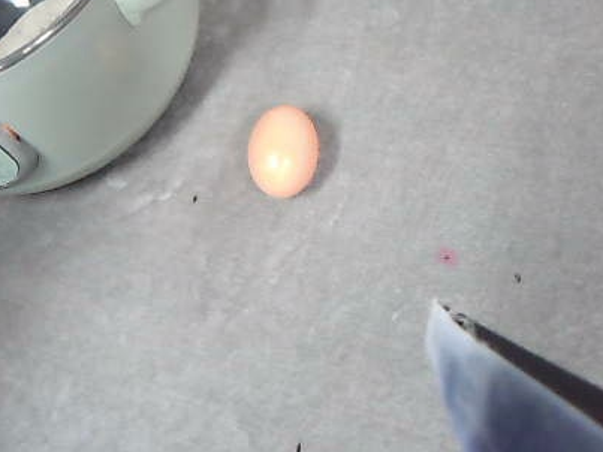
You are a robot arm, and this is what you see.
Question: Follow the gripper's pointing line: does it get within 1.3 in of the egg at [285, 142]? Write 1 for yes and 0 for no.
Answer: 0

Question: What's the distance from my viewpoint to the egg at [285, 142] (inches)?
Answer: 15.4

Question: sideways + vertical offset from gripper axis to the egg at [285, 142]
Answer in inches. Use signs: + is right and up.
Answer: [1.7, -1.7]

